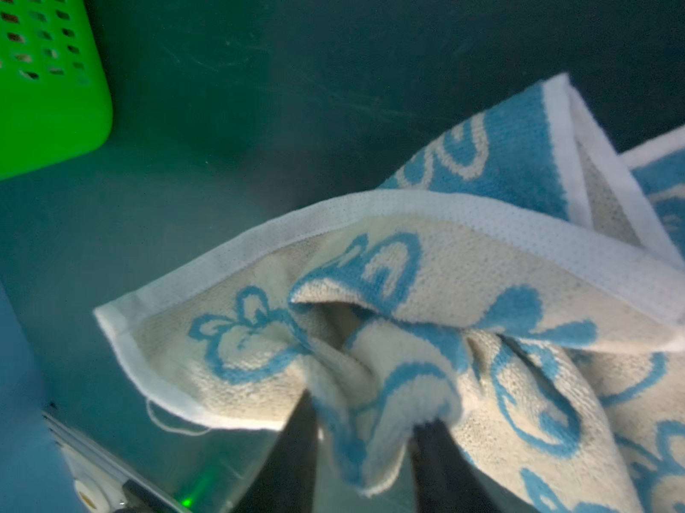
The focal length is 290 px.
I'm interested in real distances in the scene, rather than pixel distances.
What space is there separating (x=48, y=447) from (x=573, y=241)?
0.812 meters

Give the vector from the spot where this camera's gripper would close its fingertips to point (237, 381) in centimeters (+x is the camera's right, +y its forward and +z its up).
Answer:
(-4.0, 0.6, 0.6)

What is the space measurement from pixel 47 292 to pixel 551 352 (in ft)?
1.553

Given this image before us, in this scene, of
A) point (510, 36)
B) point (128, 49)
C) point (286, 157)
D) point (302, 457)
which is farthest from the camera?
point (128, 49)

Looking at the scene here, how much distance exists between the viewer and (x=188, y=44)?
14.9cm

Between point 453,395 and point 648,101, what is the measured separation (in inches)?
4.13

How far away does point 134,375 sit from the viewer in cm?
11.3

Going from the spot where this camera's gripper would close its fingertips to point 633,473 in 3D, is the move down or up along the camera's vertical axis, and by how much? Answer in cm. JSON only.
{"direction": "down", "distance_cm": 3.9}

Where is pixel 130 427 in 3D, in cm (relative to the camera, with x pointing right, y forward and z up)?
(-25.8, 37.8, -19.5)

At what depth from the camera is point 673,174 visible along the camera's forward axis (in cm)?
8.2

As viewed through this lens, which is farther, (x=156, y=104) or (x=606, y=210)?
(x=156, y=104)

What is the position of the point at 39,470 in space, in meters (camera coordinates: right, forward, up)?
(-0.525, 0.549, -0.347)

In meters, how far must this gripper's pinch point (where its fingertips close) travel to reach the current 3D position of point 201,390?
0.054

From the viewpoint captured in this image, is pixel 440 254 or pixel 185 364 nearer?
pixel 440 254

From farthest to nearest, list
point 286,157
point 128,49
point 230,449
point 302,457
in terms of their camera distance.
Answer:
point 230,449
point 128,49
point 286,157
point 302,457

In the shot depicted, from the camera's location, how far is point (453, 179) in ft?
0.318

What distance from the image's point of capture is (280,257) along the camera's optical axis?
5.13 inches

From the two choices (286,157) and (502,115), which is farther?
(286,157)

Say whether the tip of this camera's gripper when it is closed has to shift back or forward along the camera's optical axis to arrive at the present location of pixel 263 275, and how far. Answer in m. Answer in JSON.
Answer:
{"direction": "forward", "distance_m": 0.032}

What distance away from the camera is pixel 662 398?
10.4 cm

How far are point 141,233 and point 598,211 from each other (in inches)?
10.61

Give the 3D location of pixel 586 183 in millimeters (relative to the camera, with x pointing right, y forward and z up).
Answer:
(72, 81, 20)

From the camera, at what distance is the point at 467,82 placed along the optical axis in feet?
0.336

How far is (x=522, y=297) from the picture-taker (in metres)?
0.081

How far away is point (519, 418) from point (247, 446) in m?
0.238

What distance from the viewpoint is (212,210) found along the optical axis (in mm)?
184

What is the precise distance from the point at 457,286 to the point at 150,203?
0.213m
